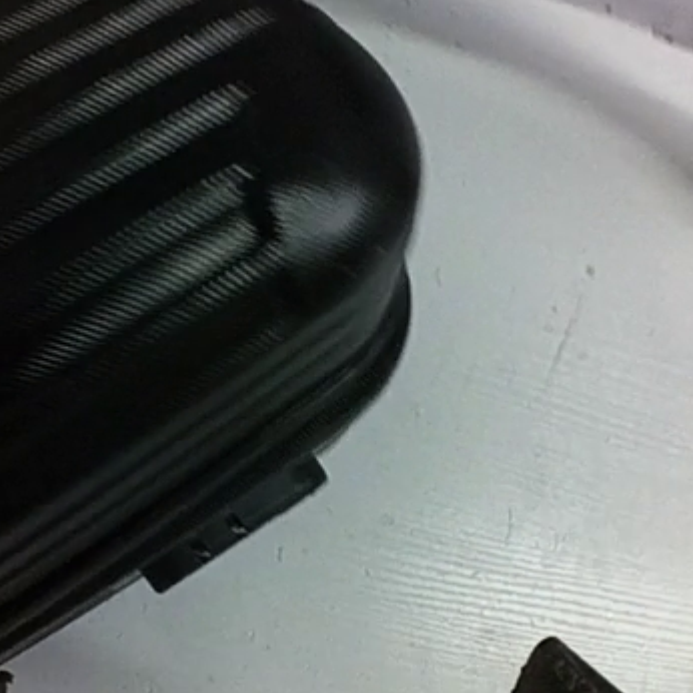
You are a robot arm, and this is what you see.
Would the hand remain short of the large ribbed black hard-shell suitcase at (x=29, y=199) following a 6 cm forward move along its axis? (yes/no) -> yes
Where does the large ribbed black hard-shell suitcase lie vertically with respect to the gripper's line of approach, according to the wrist camera? -> Target offset 5.2 cm up.
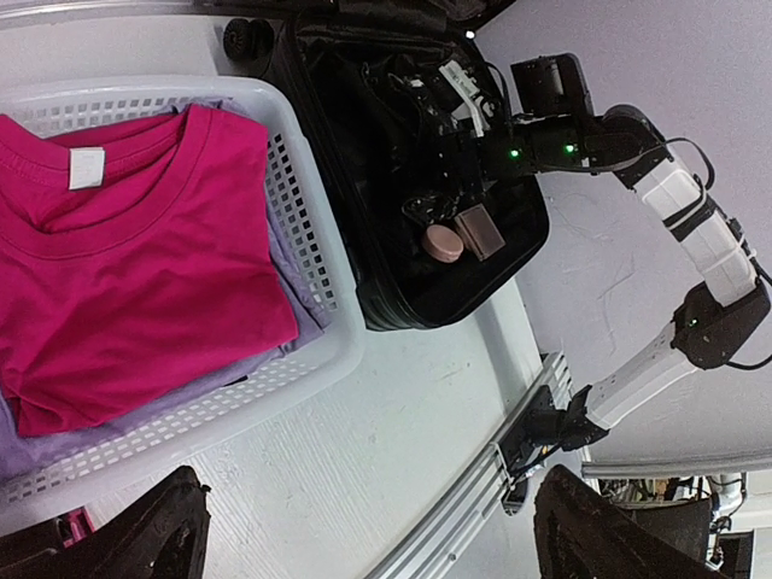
Would the hand remain short of the round compact following a 90 cm forward move along its axis? (yes/no) -> no
Where does the white basket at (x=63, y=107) lie vertically with respect to the gripper's line of approach, according to the wrist camera? -> Target offset 10.7 cm up.
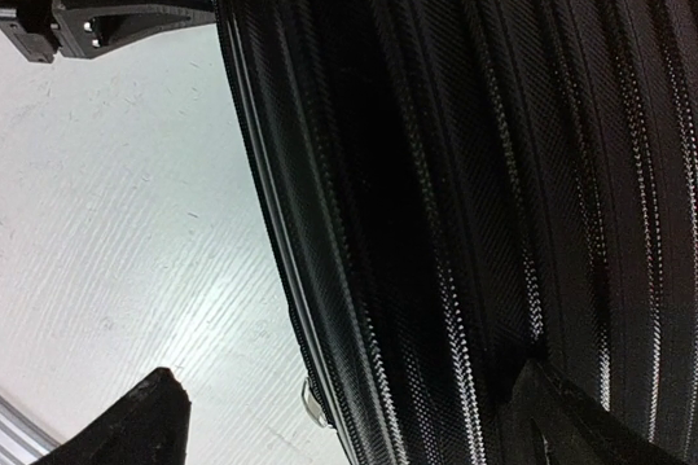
Would the hand remain short of the large ribbed black hard-shell suitcase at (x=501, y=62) following a 4.9 cm forward move along its axis? (yes/no) -> no
Where does the large ribbed black hard-shell suitcase lie vertically with respect to the gripper's line of approach, according to the wrist camera? -> Target offset 6.9 cm up.
